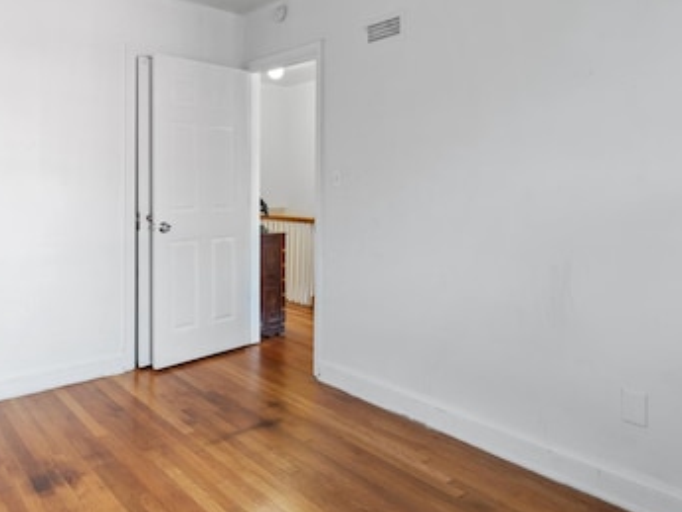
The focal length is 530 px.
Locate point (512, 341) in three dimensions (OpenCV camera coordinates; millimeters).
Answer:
(780, 376, 2613)

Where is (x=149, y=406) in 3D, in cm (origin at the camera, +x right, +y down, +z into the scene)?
(-111, 84, 304)

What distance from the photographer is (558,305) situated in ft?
8.04

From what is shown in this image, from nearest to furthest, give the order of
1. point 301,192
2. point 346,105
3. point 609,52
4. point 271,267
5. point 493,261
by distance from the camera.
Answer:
1. point 609,52
2. point 493,261
3. point 346,105
4. point 271,267
5. point 301,192

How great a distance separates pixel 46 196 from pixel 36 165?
0.20 m

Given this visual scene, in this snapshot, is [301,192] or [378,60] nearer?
[378,60]

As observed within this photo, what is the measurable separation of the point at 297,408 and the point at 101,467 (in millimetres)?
1101

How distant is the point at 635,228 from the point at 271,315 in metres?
2.98

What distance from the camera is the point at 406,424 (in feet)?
9.84

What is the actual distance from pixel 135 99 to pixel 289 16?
122 cm

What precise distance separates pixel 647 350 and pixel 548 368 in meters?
0.40

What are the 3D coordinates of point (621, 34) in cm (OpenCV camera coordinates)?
(111, -89, 215)

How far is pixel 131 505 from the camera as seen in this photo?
214 cm

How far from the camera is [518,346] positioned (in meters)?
2.60

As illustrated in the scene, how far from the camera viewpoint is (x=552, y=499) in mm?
2373

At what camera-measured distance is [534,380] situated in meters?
2.56

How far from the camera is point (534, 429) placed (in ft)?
8.48

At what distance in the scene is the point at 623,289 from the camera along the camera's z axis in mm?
2269

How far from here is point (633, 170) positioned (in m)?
2.19

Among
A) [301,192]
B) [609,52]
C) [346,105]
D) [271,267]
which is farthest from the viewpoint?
[301,192]

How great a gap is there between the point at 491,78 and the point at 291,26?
1.62 metres

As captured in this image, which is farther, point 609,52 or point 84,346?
point 84,346

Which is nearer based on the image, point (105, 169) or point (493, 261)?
point (493, 261)
